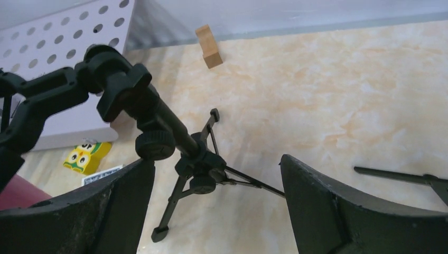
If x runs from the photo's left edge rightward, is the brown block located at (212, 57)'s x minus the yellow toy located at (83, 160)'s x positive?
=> yes
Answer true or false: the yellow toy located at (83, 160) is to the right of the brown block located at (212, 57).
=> false
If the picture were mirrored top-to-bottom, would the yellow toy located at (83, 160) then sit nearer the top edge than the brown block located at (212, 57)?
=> yes
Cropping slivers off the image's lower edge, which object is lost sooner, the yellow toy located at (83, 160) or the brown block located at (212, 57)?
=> the yellow toy
